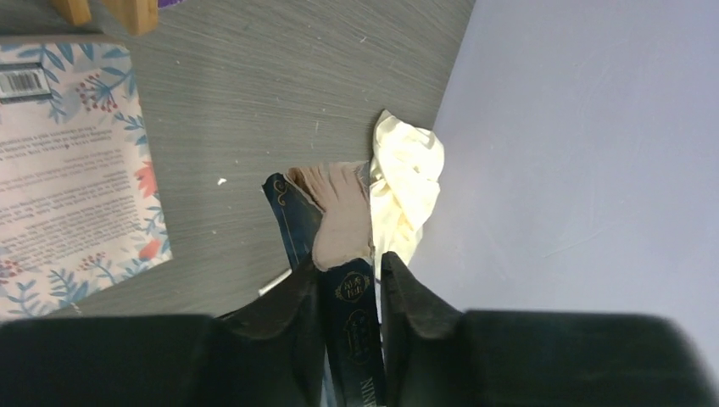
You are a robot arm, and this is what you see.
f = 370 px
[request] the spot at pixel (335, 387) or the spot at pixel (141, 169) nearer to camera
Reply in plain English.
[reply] The spot at pixel (335, 387) and the spot at pixel (141, 169) differ in depth, and the closer of them is the spot at pixel (335, 387).
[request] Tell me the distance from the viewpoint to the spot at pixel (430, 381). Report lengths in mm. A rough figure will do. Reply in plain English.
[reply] Looking through the camera, the spot at pixel (430, 381) is about 43 millimetres away.
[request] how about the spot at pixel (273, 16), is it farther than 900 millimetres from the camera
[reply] No
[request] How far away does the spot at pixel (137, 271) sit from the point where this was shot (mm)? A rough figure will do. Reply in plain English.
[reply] From the viewpoint of this photo, the spot at pixel (137, 271) is 334 millimetres away.
